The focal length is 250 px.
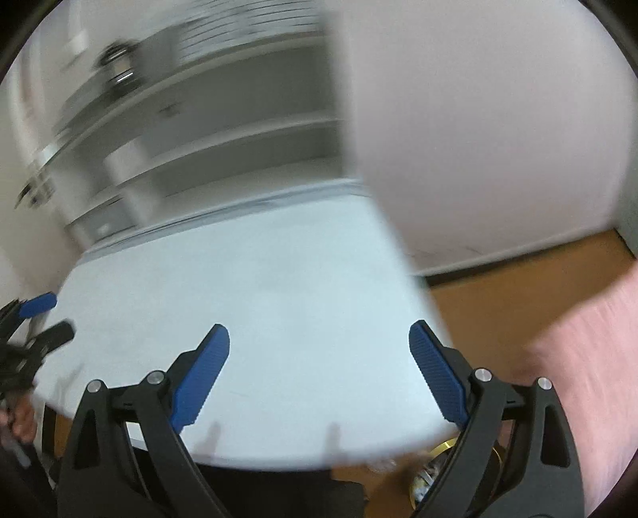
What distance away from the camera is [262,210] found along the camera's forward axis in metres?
0.415

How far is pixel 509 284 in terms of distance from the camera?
0.942 meters

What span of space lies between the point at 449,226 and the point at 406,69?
1.881 ft

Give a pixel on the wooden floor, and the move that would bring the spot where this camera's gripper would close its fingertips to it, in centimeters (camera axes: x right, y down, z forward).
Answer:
[518, 271], offset (104.8, 1.5, 85.0)

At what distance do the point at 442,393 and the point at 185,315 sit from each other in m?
0.292

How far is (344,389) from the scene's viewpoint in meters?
0.190

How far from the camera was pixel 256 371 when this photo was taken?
0.692ft

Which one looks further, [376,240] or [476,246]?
[476,246]

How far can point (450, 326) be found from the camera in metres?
0.866

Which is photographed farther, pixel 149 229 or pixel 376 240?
pixel 149 229

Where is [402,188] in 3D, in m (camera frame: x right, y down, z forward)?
(0.254, -0.226, 0.701)

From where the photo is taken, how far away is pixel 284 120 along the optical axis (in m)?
0.426

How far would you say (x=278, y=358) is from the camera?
0.220m

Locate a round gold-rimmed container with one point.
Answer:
[443, 448]

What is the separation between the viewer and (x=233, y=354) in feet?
0.744

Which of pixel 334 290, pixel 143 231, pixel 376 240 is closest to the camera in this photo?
pixel 334 290

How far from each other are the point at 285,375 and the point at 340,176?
1.263 feet

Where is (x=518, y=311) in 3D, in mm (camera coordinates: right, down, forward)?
(903, 225, 825)

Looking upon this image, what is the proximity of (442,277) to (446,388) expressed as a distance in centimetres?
102.5
